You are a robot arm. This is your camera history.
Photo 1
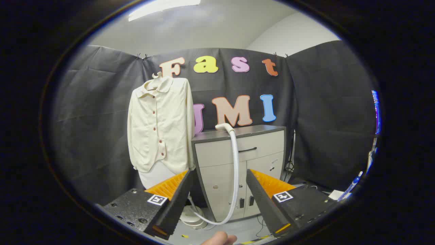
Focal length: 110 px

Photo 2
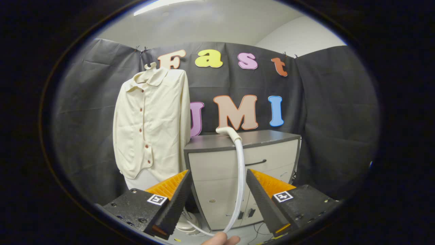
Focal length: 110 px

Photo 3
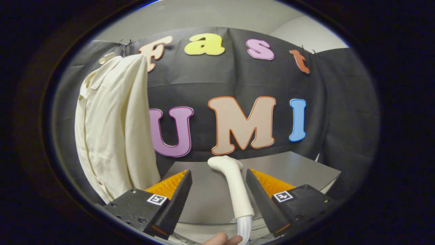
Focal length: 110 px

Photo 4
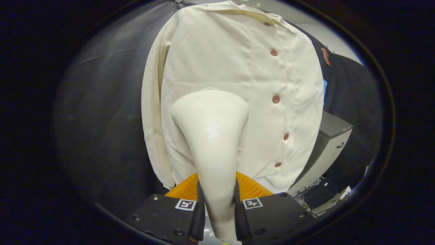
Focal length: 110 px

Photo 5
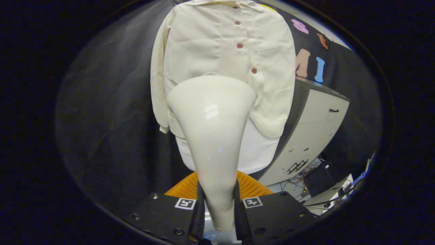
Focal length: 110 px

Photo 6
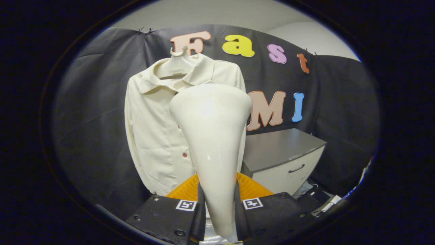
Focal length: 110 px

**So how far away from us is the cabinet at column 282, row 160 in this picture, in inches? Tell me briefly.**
14 inches, roughly.

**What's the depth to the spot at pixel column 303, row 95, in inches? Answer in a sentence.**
The depth is 30 inches.

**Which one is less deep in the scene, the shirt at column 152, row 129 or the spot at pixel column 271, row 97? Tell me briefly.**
the shirt at column 152, row 129

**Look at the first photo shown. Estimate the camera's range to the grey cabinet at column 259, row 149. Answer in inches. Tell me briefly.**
22 inches from the camera.

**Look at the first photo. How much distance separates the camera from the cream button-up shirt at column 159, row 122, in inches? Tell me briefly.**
Close to 21 inches.

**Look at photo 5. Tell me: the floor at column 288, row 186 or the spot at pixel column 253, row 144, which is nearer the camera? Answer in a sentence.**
Pretty sure it's the spot at pixel column 253, row 144.

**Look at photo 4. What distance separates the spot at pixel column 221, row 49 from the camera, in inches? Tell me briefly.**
5 inches, roughly.

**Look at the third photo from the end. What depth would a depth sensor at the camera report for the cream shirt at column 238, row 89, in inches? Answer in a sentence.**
It's roughly 6 inches from the lens.

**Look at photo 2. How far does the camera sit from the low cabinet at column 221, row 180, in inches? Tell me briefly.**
Estimated at 16 inches.

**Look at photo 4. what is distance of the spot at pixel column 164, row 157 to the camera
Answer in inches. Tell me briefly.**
8 inches.

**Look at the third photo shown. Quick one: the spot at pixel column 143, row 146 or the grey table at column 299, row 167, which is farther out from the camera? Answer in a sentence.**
The grey table at column 299, row 167 is more distant.

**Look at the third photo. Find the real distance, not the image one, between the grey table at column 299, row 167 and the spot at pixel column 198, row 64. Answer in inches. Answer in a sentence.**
That's roughly 27 inches.

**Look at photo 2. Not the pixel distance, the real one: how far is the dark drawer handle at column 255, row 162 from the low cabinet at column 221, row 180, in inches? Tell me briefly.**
About 6 inches.

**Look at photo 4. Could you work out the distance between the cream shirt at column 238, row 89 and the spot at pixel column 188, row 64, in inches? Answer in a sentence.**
It comes to 3 inches.

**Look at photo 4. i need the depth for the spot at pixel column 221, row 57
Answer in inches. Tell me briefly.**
6 inches or so.

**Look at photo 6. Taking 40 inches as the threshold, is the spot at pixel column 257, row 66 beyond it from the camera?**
Nope.

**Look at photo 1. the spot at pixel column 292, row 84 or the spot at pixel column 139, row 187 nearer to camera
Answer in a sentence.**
The spot at pixel column 139, row 187 is in front.

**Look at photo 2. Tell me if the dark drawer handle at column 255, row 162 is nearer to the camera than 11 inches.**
Nope.

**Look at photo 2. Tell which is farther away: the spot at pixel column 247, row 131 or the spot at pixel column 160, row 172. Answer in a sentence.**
The spot at pixel column 247, row 131 is further away.

